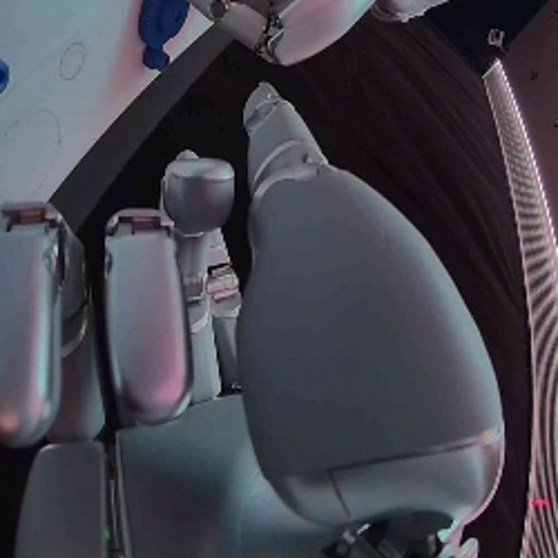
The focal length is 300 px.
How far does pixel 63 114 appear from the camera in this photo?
0.17 metres

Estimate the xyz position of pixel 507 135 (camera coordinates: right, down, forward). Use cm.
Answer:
(179.6, -81.4, 182.6)

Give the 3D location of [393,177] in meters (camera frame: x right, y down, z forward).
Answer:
(0.442, -0.300, 1.071)

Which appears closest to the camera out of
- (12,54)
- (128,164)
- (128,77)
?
(12,54)

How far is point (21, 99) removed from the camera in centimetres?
12.1

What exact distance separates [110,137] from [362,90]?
3.785 feet

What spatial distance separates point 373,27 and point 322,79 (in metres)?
0.71

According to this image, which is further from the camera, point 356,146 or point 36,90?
point 356,146

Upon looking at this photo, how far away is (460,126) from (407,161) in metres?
0.79

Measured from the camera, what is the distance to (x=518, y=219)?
5.098 feet

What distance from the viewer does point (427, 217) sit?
110.2 cm

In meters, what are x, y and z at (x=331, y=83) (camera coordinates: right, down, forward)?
(0.211, -0.604, 1.056)

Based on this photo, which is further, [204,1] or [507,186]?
[507,186]

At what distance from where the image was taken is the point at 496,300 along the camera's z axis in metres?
1.21

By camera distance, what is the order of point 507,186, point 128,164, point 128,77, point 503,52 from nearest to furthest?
point 128,77 < point 128,164 < point 507,186 < point 503,52

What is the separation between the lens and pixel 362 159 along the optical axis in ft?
3.32

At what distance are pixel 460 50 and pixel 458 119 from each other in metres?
1.18

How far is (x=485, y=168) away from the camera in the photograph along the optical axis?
1.55 m

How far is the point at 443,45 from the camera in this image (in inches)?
74.72

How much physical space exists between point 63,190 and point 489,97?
3.03 m

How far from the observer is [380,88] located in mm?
1216

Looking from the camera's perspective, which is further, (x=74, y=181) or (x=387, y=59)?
(x=387, y=59)

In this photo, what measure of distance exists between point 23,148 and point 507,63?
3283 mm
